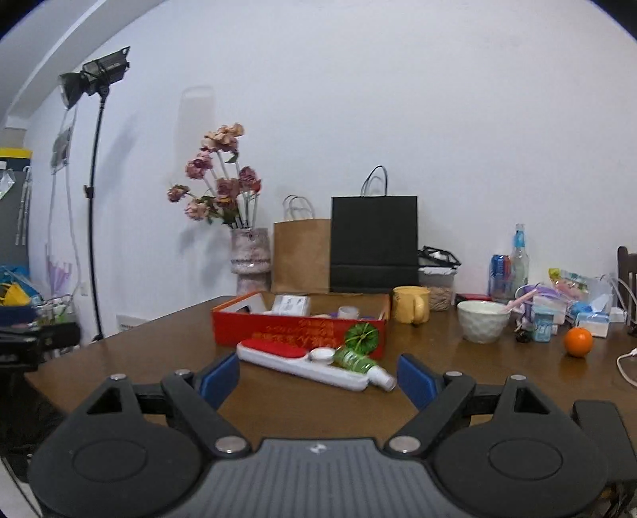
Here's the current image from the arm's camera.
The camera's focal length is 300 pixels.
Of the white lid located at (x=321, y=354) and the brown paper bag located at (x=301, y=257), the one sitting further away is the brown paper bag.
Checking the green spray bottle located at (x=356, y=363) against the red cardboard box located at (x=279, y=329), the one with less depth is the green spray bottle.
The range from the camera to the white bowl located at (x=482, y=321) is 20.4 inches.
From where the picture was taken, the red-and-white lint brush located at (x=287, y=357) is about 17.4 inches away.
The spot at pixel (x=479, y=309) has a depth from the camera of 23.7 inches.
